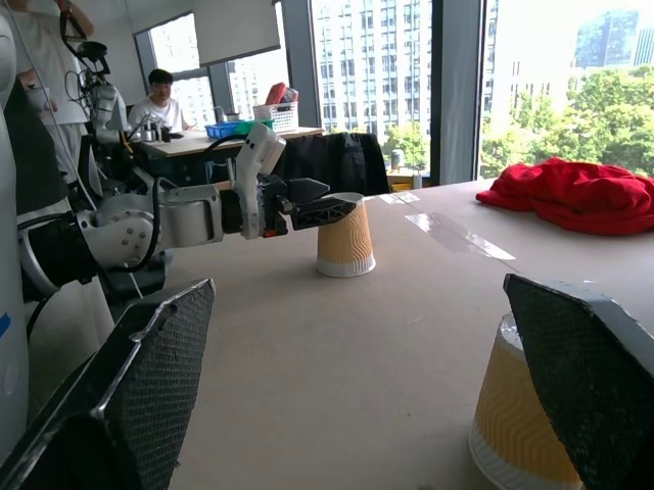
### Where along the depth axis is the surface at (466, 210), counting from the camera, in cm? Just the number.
65.4

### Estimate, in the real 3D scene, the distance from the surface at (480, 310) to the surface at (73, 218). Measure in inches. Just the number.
14.9

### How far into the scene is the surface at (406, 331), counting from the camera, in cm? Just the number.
36.2

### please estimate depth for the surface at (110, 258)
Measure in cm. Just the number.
36.7

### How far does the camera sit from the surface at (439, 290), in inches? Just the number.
16.6

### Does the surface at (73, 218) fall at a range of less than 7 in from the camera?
no

